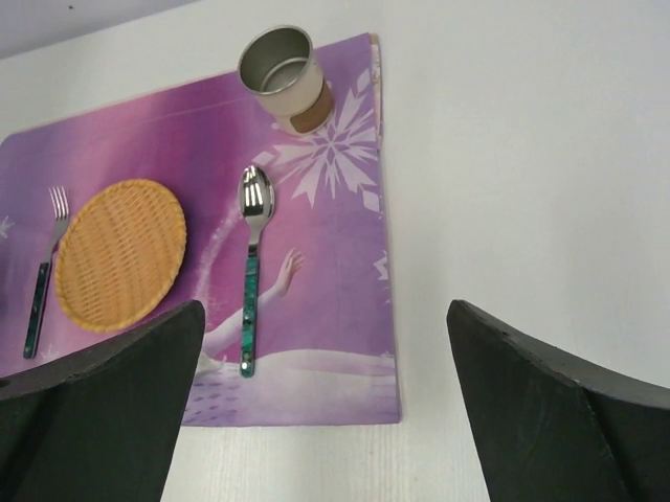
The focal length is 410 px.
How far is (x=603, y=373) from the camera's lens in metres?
0.086

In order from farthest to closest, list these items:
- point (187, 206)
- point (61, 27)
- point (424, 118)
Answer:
point (61, 27), point (187, 206), point (424, 118)

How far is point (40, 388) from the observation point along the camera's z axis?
73 millimetres

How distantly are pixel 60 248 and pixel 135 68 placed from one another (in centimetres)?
27.6

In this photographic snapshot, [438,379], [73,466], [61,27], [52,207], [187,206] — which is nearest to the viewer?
[73,466]

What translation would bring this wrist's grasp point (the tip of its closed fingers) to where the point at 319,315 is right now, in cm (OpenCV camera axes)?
(-1.0, 3.6, 23.1)

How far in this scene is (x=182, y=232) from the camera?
0.437 meters

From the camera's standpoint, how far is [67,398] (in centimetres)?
7.3

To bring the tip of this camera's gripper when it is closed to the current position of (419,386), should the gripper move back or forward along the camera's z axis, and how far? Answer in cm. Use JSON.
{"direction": "forward", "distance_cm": 18.7}

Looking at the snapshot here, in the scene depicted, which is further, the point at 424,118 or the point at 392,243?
the point at 424,118

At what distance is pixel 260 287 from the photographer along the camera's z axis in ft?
1.342

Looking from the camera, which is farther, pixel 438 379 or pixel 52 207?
pixel 52 207

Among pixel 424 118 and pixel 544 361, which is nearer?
pixel 544 361

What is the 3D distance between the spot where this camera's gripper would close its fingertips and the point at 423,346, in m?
0.219

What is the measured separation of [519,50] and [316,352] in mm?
354

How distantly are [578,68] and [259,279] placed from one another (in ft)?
1.195

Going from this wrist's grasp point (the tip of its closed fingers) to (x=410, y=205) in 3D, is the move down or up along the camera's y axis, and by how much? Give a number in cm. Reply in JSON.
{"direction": "up", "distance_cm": 6.6}

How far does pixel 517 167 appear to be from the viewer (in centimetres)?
36.7

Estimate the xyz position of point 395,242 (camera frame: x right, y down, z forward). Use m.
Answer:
(0.056, -0.012, 0.381)

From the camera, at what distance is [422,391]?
0.335 metres

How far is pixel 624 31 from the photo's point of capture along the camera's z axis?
14.80 inches

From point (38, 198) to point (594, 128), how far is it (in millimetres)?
665

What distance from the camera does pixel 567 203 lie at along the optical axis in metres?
0.344

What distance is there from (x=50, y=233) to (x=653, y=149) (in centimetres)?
66.3

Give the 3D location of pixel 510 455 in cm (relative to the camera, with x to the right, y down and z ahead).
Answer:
(4.3, 4.9, 10.0)

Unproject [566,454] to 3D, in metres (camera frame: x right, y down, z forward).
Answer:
(0.044, 0.038, 0.076)

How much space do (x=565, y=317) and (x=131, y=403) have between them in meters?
0.320
